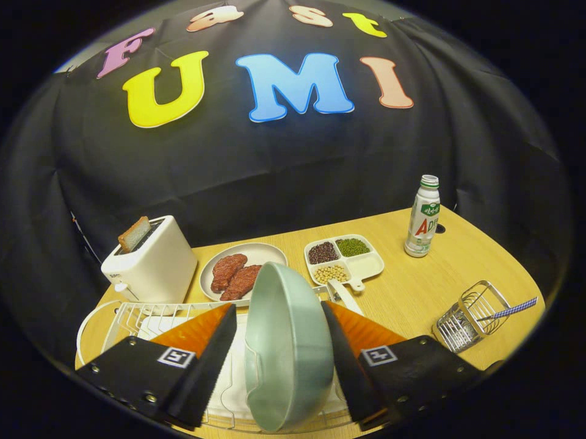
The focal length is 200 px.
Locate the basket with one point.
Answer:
(468, 317)

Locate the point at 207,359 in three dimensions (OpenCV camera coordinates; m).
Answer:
(-0.038, 0.073, 0.062)

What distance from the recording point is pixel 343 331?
9.3cm

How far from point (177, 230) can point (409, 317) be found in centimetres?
52.6

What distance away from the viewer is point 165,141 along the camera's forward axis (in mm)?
493

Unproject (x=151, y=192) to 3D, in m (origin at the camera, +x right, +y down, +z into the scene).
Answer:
(-0.472, -0.111, 0.545)

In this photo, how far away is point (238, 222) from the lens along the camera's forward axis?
668mm

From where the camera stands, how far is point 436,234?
47.0 centimetres

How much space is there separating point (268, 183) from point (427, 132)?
0.725 m

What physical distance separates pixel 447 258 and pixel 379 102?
2.125 feet

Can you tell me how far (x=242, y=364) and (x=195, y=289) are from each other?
0.237 metres

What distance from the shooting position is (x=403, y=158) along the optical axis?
681 millimetres

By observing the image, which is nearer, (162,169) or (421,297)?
(421,297)

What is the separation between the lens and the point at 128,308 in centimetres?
26.2

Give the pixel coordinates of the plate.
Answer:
(289, 347)

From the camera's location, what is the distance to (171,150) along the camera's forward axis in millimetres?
512

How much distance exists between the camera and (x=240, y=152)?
575 mm

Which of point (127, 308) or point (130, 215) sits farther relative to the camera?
point (130, 215)

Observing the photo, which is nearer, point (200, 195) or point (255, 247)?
point (255, 247)

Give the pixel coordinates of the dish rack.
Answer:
[129, 317]
